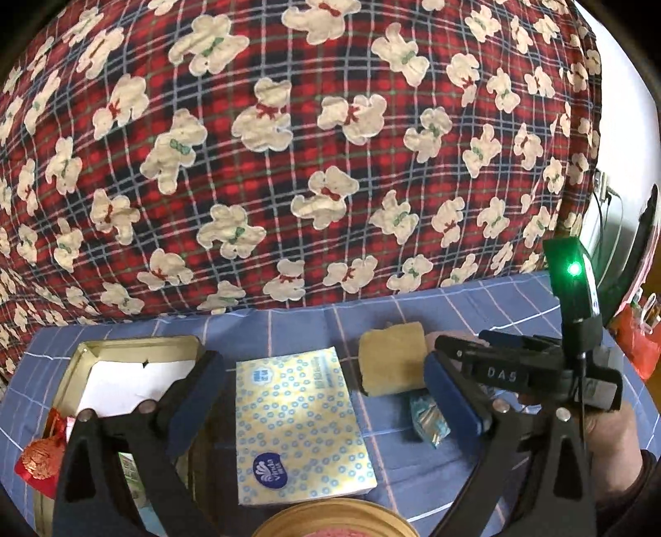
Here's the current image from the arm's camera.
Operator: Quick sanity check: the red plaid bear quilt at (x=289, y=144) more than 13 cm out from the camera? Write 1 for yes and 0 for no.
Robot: 1
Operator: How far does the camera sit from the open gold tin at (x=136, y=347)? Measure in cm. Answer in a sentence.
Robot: In this image, the depth of the open gold tin at (x=136, y=347) is roughly 23 cm.
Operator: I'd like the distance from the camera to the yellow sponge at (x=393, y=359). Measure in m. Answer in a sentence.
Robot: The camera is separated from the yellow sponge at (x=393, y=359) by 0.21 m.
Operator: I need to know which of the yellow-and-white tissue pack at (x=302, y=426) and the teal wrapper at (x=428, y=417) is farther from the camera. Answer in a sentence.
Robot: Out of the yellow-and-white tissue pack at (x=302, y=426) and the teal wrapper at (x=428, y=417), the one further from the camera is the teal wrapper.
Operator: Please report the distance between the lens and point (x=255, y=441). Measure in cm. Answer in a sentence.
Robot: Point (x=255, y=441) sits 15 cm from the camera.
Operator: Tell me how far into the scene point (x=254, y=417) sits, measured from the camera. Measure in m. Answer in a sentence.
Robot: Measured from the camera, point (x=254, y=417) is 0.16 m away.
